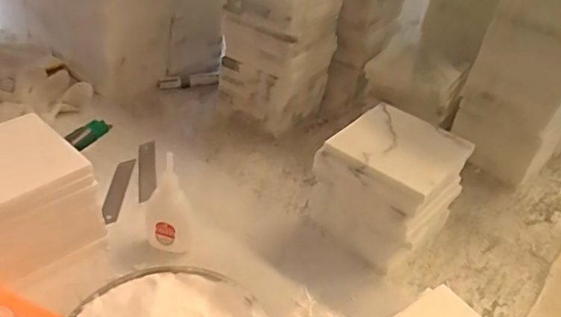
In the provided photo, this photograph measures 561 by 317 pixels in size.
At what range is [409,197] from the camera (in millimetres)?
427

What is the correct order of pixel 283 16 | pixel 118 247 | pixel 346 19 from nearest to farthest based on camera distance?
pixel 118 247
pixel 283 16
pixel 346 19

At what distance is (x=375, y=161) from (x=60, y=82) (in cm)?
43.7

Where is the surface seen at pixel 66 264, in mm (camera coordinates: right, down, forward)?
(-188, 93, 460)

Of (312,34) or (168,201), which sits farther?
(312,34)

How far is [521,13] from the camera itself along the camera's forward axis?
53.0 cm

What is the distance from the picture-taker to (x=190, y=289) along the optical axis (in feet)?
1.330

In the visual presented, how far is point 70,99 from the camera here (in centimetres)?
64.6

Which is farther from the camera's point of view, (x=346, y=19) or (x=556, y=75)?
(x=346, y=19)

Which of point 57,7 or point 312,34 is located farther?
point 57,7

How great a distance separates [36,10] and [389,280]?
24.71 inches

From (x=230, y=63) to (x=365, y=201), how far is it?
0.266 meters

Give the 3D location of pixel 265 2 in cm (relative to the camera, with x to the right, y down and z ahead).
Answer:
(-1.7, -16.8, 56.5)

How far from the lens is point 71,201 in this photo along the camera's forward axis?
0.438 metres

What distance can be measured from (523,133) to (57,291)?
50.3 cm

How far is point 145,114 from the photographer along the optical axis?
0.675 meters

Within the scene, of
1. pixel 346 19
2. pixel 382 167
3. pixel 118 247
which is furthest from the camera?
pixel 346 19

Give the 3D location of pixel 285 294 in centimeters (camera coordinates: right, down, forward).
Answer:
(0.4, 11.8, 45.5)

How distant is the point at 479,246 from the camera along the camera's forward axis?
53.2cm

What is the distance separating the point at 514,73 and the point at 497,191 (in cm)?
13.9

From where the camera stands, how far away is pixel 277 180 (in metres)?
0.595

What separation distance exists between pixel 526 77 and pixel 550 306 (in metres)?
0.232

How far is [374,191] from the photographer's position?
0.455 m
